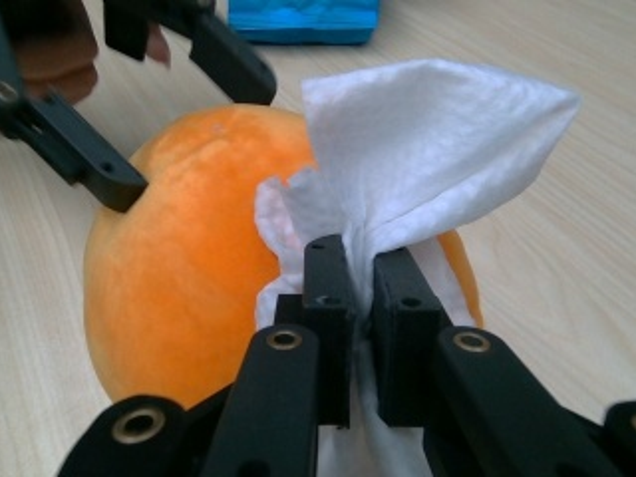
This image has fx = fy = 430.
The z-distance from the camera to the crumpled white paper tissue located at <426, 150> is 10 centimeters.
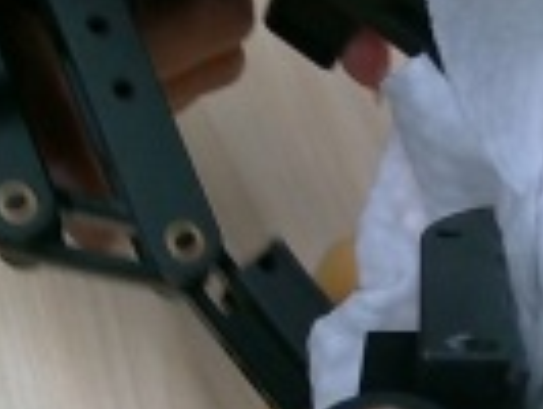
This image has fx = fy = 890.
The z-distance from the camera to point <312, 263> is 26 centimeters.
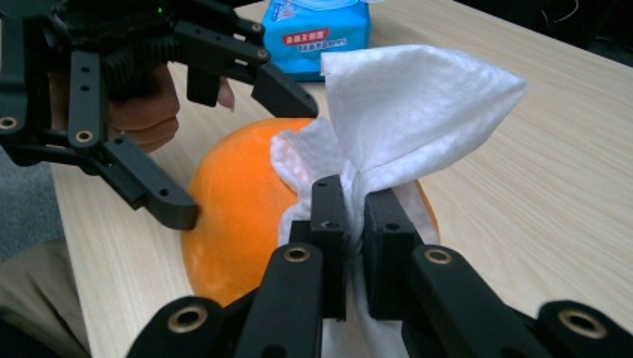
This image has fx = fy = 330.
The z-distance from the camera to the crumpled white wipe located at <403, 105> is 9 centimeters.
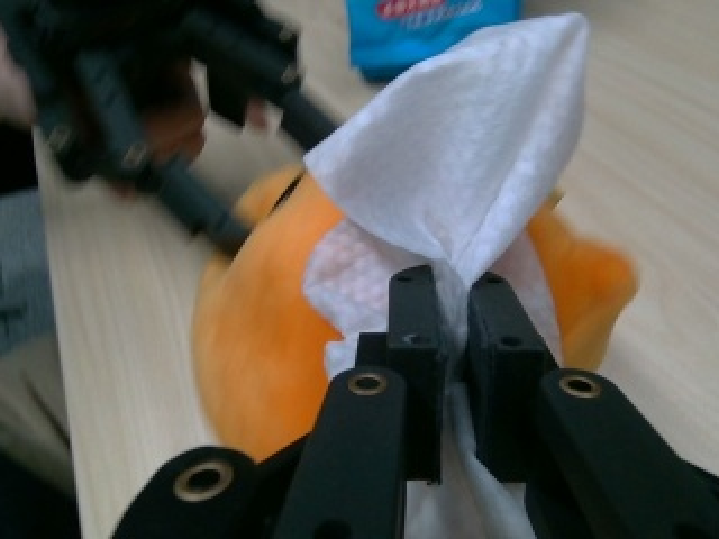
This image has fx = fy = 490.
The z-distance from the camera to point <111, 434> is 21 centimeters.
